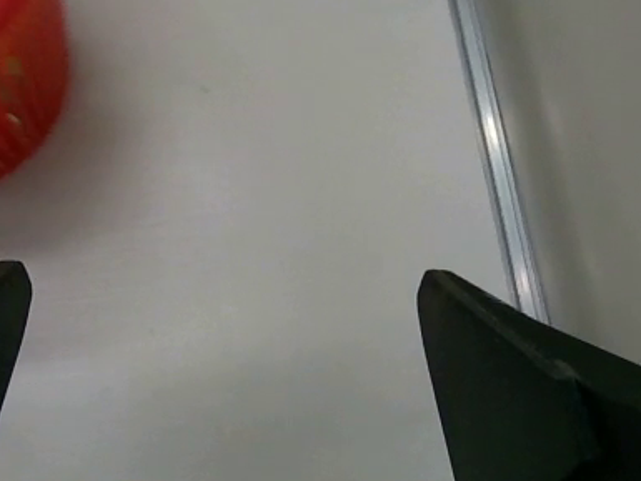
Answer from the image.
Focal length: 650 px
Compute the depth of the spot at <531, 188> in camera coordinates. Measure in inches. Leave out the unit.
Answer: 19.1
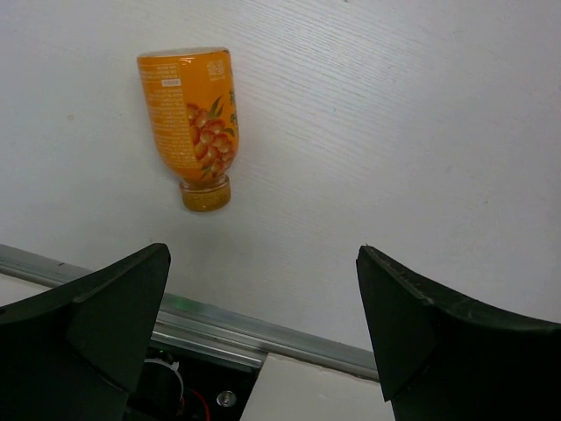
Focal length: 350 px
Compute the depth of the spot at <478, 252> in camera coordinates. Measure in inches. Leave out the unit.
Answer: 13.4
